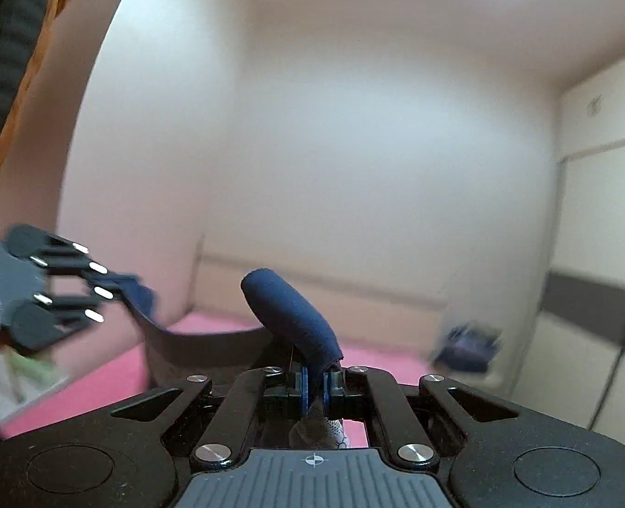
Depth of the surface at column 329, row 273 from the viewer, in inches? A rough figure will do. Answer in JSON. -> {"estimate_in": 81}
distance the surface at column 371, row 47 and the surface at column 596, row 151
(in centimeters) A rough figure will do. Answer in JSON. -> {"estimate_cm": 159}
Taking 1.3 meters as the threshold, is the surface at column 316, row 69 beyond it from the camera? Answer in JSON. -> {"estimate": true}
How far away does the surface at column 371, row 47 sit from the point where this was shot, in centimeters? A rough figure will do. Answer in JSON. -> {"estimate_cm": 194}
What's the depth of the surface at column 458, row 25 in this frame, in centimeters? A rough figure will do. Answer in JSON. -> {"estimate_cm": 176}
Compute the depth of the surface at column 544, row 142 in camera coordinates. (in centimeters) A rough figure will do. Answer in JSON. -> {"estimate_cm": 191}
